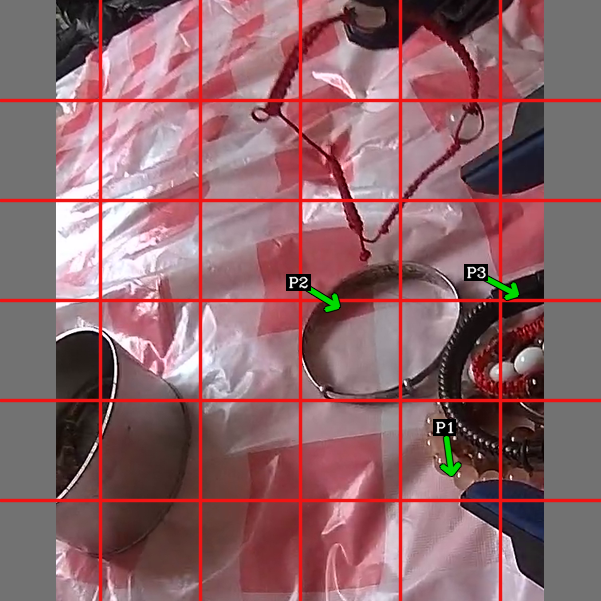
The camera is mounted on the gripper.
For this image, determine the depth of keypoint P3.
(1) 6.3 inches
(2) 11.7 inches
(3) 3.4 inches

1

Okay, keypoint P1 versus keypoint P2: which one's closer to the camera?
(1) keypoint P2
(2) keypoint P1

2

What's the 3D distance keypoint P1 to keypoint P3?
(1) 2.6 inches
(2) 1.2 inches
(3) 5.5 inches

1

